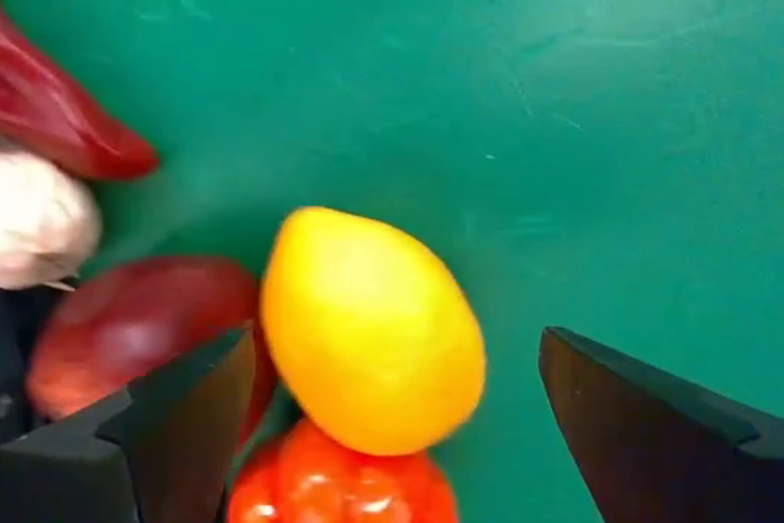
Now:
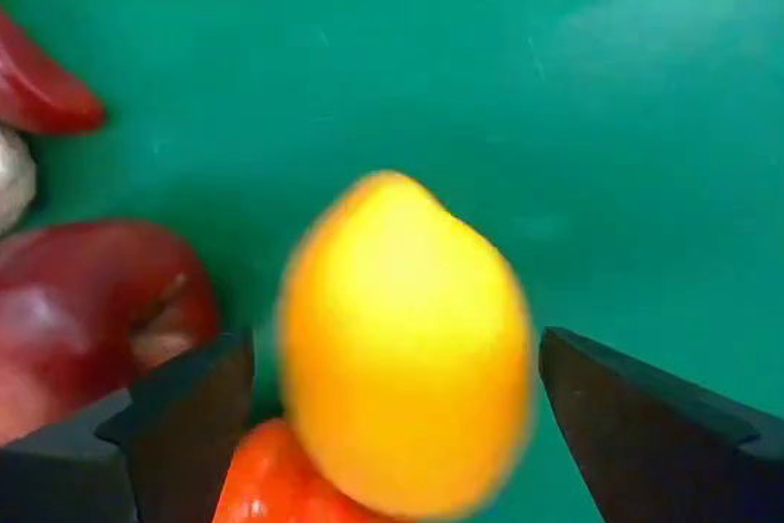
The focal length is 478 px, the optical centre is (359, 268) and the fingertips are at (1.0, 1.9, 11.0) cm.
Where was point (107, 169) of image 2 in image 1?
[163, 205]
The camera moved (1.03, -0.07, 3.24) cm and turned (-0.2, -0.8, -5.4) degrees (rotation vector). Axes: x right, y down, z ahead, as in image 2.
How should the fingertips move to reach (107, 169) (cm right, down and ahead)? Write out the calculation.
In image 1: (163, 205)
Lens distortion: small
Without the rotation = (163, 205) rotated by (0.2, 0.8, 5.4) degrees = (177, 186)
Shift in x = 177 − 107 = 70 px
Pixels from centre = 177 − 359 = -182 px
Depth = (focal length × move right − pixels from centre × move ahead) ÷ shift = (478 × 1.03 − (-182) × 3.24) ÷ 70 = (492.34 − (-589.68)) ÷ 70 = 1082.02 ÷ 70 = 15.5 cm
Right of the camera = (x − centre x) × depth ÷ focal length = (107 − 359) × 15.5 ÷ 478 = -8.2 cm
Down from the camera = (y − centre y) × depth ÷ focal length = (169 − 268) × 15.5 ÷ 478 = -3.2 cm
Offset = (right, down, depth) − fingertips = (-8.2, -3.2, 15.5) − (1.0, 1.9, 11.0) = (-9.2, -5.1, 4.5) cm
Is that point where the fingertips would close? no
